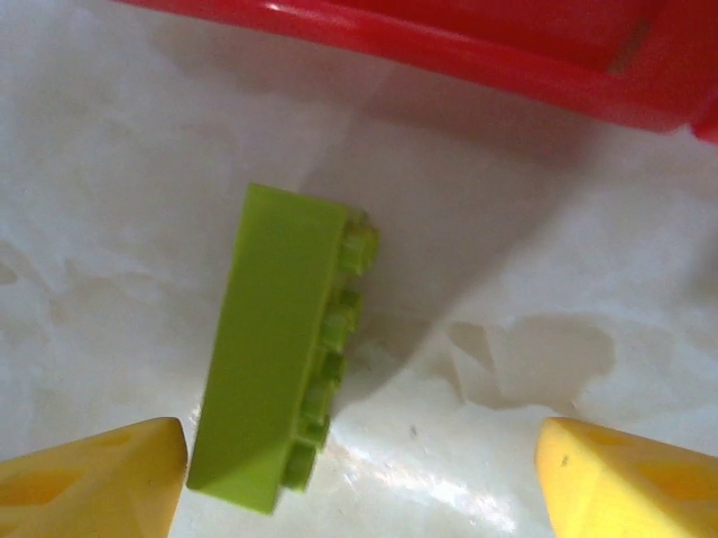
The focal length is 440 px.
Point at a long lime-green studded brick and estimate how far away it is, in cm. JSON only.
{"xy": [290, 311], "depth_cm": 8.2}
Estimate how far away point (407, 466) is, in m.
0.116
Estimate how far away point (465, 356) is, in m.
0.110
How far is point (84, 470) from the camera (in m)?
0.069
